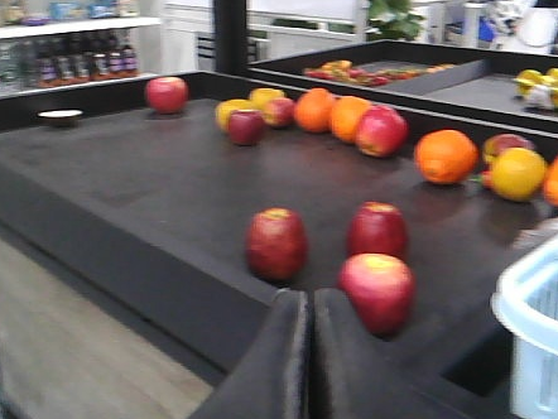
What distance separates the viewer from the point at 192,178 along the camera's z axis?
107.3 centimetres

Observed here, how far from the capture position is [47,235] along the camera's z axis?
2.870 feet

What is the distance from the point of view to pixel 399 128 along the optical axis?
1141 mm

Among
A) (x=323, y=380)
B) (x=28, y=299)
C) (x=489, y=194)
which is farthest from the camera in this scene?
(x=28, y=299)

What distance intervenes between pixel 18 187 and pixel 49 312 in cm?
31.0

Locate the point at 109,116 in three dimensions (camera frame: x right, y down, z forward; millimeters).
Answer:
(-398, -219, 1486)

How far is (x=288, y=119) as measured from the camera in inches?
53.88

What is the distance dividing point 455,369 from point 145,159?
828 mm

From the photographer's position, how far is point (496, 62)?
1.913m

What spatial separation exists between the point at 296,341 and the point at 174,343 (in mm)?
753

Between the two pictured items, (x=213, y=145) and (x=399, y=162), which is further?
(x=213, y=145)

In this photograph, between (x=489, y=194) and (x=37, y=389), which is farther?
(x=37, y=389)

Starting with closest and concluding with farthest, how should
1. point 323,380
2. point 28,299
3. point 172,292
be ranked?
point 323,380 < point 172,292 < point 28,299

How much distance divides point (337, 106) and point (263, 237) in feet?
2.027

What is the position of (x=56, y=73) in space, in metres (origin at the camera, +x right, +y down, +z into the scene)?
(-1.086, -0.665, 3.102)

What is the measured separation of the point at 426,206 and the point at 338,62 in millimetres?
1155

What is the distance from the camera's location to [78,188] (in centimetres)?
102.9

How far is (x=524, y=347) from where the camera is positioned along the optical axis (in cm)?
40.7

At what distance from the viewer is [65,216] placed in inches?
31.87

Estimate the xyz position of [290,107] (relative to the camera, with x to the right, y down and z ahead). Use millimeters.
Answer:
(25, -223, 1366)

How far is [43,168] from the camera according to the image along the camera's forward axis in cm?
112.7

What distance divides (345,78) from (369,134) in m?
0.697
